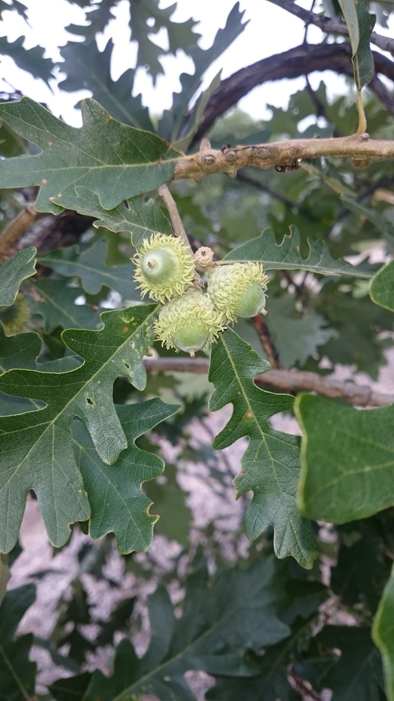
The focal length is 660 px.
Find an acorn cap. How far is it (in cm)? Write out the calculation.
Position in the image: (188, 322)
Opposite edges: (156, 338), (215, 310)
Apparent span = sqrt((215 - 156)^2 + (338 - 310)^2) = 65 px
Actual span: about 2.3 cm
Distance = focal length * actual span / apparent span = 660 * 2.3 / 65 = 23.4 cm
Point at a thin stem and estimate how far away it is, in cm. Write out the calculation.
Position in the image: (174, 215)
Opposite edges: (161, 185), (191, 255)
Apparent span = sqrt((191 - 161)^2 + (255 - 185)^2) = 76 px
Actual span: about 2.9 cm
Distance = focal length * actual span / apparent span = 660 * 2.9 / 76 = 25.2 cm
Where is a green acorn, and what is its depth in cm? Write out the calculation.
Position in the image: (163, 267)
Opposite edges: (160, 233), (167, 301)
Apparent span = sqrt((167 - 160)^2 + (301 - 233)^2) = 68 px
Actual span: about 2.4 cm
Distance = focal length * actual span / apparent span = 660 * 2.4 / 68 = 23.3 cm
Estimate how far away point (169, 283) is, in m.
0.23
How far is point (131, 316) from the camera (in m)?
0.23
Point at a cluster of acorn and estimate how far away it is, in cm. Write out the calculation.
Position in the image: (187, 292)
Opposite edges: (135, 268), (257, 313)
Apparent span = sqrt((257 - 135)^2 + (313 - 268)^2) = 130 px
Actual span: about 4.6 cm
Distance = focal length * actual span / apparent span = 660 * 4.6 / 130 = 23.4 cm
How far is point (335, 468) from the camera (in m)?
0.17
